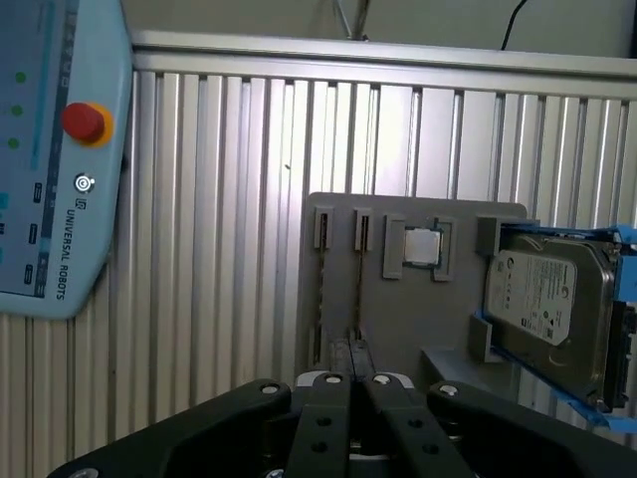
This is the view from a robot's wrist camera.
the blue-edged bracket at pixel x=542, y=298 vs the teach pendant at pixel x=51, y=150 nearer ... the blue-edged bracket
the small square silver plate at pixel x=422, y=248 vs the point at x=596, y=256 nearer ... the point at x=596, y=256
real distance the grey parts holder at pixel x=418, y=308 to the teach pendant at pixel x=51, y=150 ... 35cm
